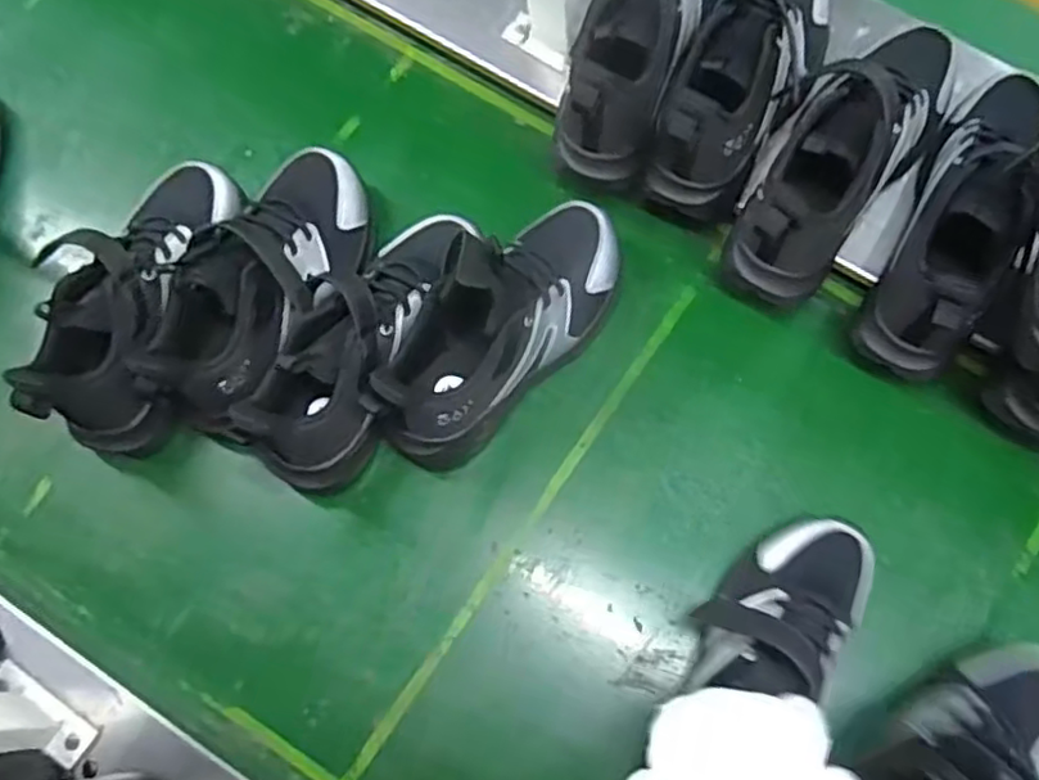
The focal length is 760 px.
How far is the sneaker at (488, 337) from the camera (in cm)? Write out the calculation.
Opposite edges: (606, 213), (385, 436)
True size across the view ≈ 22.8 cm
Size in pixels = √((606 − 385)² + (436 − 213)²) = 314 px
Distance from the camera = focal length × true size ÷ size in pixels = 760 × 22.8 ÷ 314 = 55.2 cm
